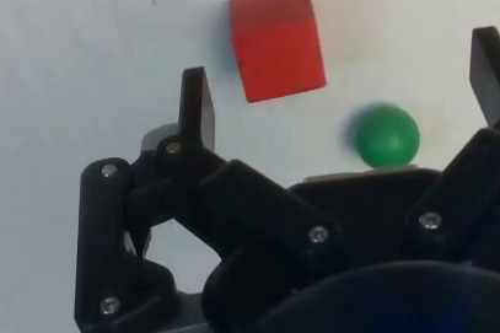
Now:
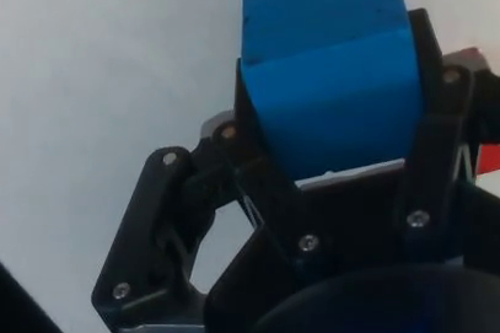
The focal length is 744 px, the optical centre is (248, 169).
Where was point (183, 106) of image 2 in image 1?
[28, 17]
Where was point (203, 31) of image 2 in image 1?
out of view
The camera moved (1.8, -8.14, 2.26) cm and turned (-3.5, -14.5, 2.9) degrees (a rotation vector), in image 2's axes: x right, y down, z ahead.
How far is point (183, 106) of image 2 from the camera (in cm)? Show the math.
In image 1: (28, 17)
Lens distortion: small
Without the rotation = (28, 17) rotated by (3.5, 14.5, -2.9) degrees = (213, -17)
Disparity in y = -17 − 106 = -123 px
Pixels from centre = -17 − 169 = -186 px
Depth = (focal length × move down − pixels from centre × move ahead) / disparity = (744 × (-8.14) − (-186) × 2.26) / (-123) = (-6056.16 − (-420.36)) / (-123) = -5635.8 / (-123) = 45.8 cm
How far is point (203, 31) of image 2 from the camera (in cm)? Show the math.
In image 1: out of view, so can't triangulate
Estimated depth ≈ 42.0 cm
